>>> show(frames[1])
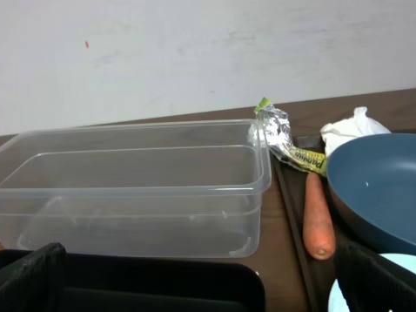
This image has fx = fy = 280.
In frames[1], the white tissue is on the right.
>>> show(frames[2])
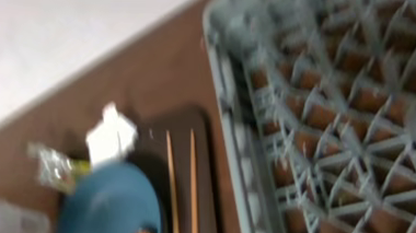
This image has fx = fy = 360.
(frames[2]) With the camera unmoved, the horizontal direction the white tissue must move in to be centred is right.
